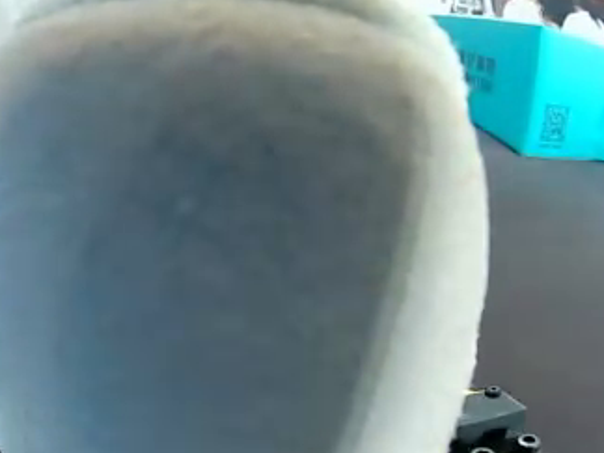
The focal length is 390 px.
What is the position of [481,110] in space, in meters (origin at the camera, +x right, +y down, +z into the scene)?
(0.229, -0.142, 0.442)

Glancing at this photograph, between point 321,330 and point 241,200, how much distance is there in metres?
0.015

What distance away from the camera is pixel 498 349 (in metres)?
0.151

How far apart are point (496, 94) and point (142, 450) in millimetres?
481

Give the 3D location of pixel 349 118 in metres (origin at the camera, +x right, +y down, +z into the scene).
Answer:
(0.005, -0.011, 0.037)

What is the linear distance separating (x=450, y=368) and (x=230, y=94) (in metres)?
0.043

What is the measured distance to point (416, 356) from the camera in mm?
43

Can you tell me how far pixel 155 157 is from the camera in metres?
0.034

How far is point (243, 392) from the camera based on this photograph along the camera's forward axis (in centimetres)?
3.7

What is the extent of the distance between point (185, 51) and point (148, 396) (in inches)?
1.38

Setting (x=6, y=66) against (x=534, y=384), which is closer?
(x=6, y=66)

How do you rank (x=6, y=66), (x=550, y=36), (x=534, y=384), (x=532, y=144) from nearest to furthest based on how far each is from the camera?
(x=6, y=66) < (x=534, y=384) < (x=550, y=36) < (x=532, y=144)

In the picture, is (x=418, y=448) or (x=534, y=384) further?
(x=534, y=384)

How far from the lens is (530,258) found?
0.212m

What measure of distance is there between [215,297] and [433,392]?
0.031 meters

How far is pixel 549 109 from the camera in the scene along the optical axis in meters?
0.345

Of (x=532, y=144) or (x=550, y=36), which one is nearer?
(x=550, y=36)

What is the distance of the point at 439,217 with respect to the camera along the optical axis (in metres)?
0.042

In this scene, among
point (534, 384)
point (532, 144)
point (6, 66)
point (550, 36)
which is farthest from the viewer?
point (532, 144)

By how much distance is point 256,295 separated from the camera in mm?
37

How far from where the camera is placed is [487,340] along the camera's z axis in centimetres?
15.6

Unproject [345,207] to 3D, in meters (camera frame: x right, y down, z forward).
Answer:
(0.004, -0.002, 0.038)

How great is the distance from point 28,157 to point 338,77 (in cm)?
3.3
